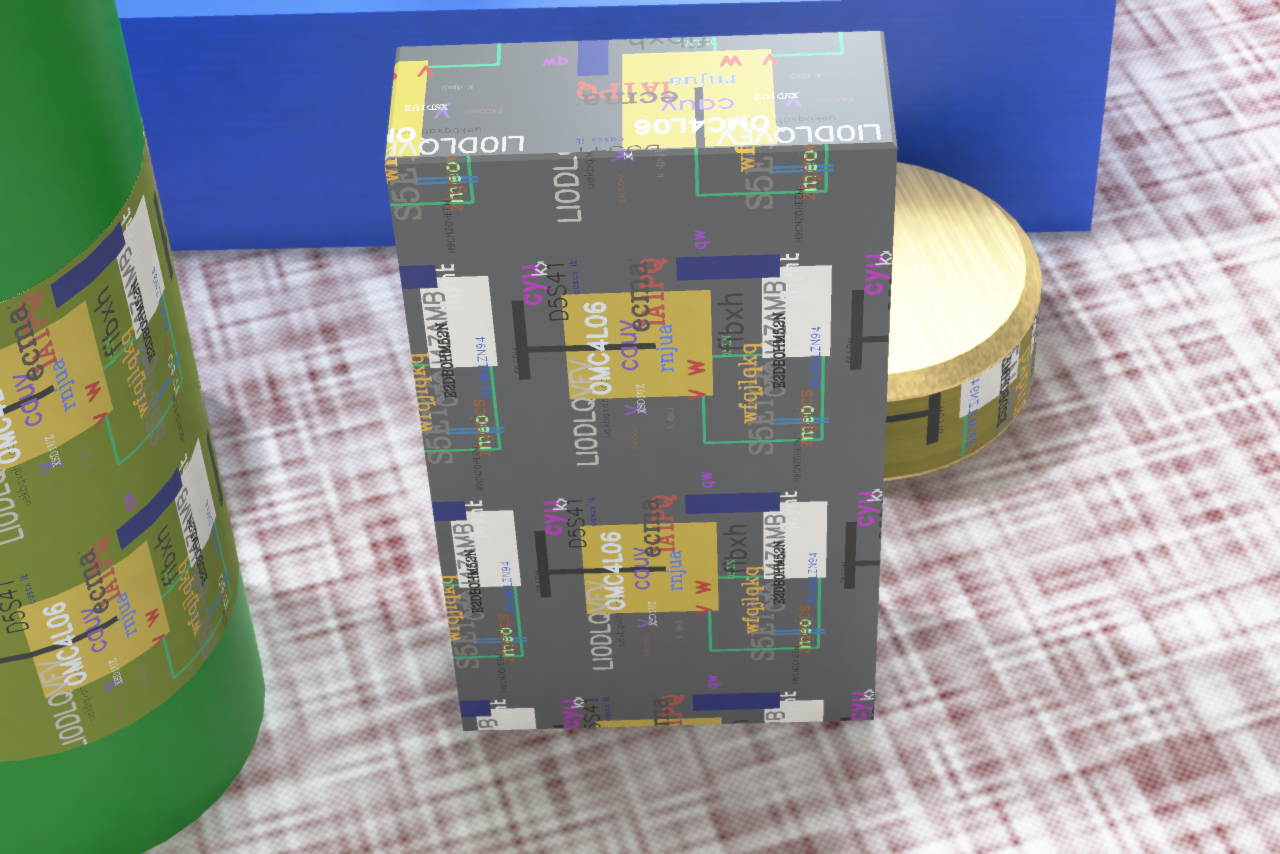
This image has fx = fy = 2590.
[request] Check whether the distance from the camera to the spot at pixel <983, 102> is below 100 centimeters. Answer in JSON.
[reply] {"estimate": true}
[request] Check whether the distance from the camera to the spot at pixel <1276, 567> is below 30 centimeters. Answer in JSON.
[reply] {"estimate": false}
[request] Check whether the distance from the camera to the box at <651, 369> is below 26 centimeters. Answer in JSON.
[reply] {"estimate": false}
[request] Check whether the distance from the camera to the spot at pixel <490, 742> is below 76 centimeters. Answer in JSON.
[reply] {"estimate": true}
[request] Check whether the distance from the camera to the spot at pixel <167, 102> is below 85 centimeters. Answer in JSON.
[reply] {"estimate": true}
[request] Check whether the distance from the camera to the spot at pixel <162, 367> is below 90 centimeters. Answer in JSON.
[reply] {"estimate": true}
[request] how far the spot at pixel <162, 367> from the spot at pixel <266, 86>
Give it in cm. Round it. Answer in JSON.
[reply] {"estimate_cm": 18}
